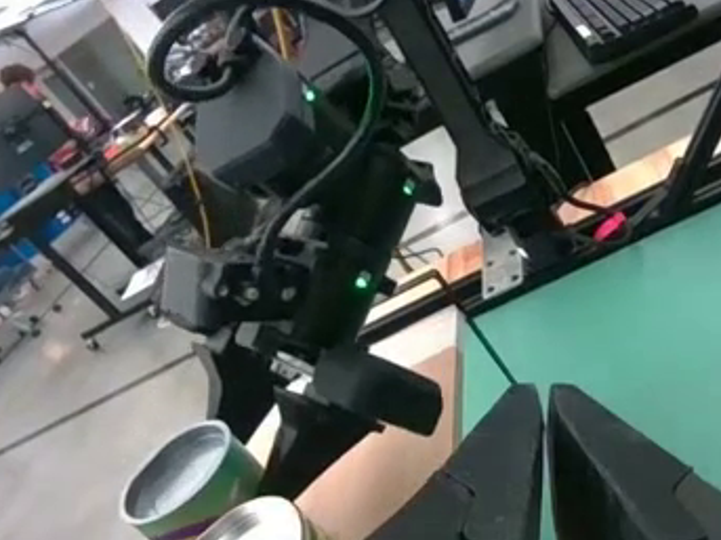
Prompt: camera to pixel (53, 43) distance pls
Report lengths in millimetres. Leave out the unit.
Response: 5112

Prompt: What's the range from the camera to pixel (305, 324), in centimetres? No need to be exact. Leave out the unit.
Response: 37

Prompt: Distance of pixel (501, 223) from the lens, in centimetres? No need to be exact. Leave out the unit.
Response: 72

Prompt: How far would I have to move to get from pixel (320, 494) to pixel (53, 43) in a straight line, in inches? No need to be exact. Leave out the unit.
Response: 212

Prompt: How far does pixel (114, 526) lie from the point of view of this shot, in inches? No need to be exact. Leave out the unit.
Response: 108

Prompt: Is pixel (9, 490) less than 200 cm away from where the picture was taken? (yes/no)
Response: No.

